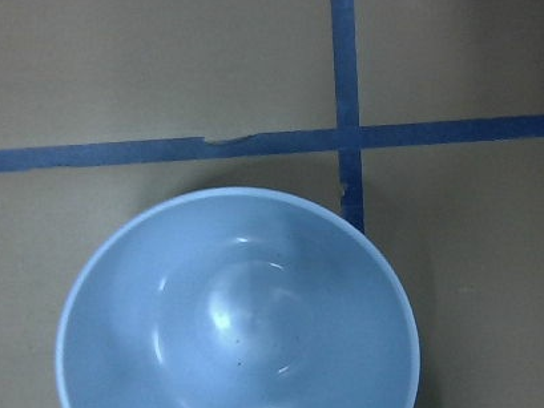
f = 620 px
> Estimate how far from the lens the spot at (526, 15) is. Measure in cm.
~24.9 cm.
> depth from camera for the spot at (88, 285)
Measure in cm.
~22.8 cm.
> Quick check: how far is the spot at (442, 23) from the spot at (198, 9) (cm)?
~9.9 cm.
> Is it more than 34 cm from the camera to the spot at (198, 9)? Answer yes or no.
No.
